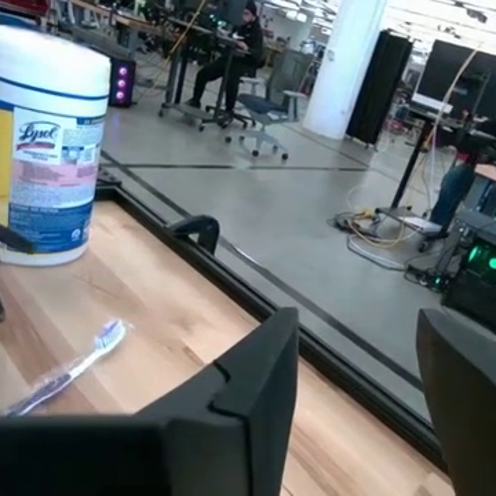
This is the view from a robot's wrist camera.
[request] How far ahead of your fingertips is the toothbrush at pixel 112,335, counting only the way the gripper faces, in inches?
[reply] About 10.1 in
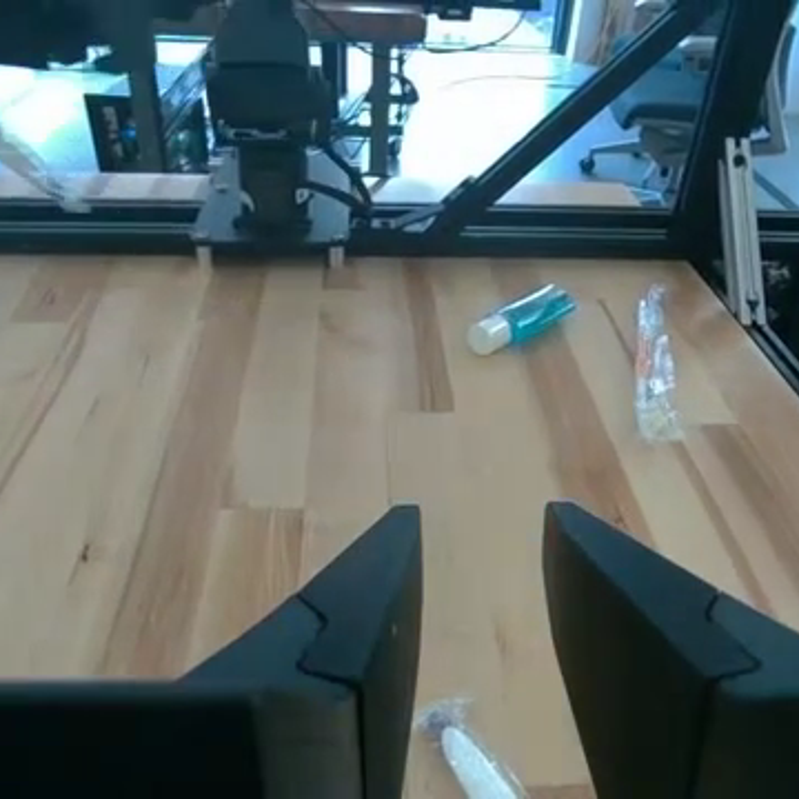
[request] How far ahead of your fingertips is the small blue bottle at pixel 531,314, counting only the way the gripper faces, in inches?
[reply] About 15.8 in
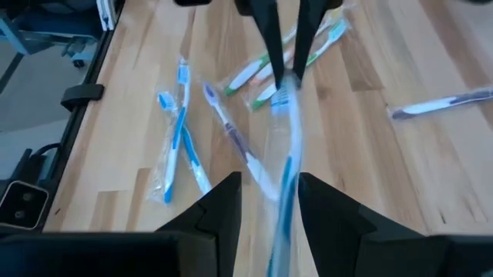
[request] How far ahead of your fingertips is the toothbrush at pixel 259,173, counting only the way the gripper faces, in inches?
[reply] About 5.7 in
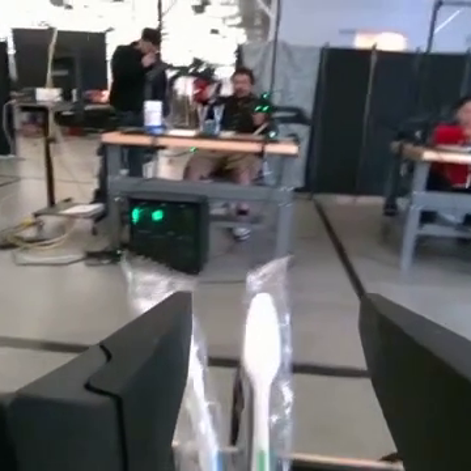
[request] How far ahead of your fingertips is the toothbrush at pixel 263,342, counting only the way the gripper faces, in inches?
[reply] About 1.3 in
